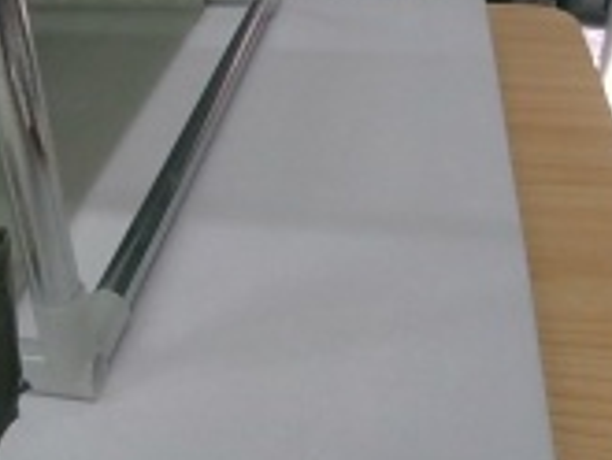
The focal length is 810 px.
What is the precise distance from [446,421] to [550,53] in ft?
0.831

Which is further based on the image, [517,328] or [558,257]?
[558,257]

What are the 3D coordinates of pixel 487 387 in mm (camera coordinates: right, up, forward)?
(41, -36, 185)

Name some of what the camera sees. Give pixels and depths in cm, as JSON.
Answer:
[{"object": "mat", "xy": [428, 361], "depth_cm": 19.1}]

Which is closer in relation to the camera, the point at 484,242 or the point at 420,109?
the point at 484,242

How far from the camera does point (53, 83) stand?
1.041 ft

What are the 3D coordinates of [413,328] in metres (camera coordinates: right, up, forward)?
(0.026, -0.024, 0.201)

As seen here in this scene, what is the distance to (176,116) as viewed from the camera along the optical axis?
0.962 ft

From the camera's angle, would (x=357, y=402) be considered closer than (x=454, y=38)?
Yes

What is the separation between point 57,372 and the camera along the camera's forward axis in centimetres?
17.4

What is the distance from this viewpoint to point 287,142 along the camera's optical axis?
0.925ft

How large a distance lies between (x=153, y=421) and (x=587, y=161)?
194 mm

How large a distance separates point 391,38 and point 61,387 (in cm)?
24.3

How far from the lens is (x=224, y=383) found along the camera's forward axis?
18.4 cm

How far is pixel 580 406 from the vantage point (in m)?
0.196

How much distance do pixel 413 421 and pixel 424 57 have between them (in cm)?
20.8

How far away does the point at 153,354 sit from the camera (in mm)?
191

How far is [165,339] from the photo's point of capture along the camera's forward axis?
195mm
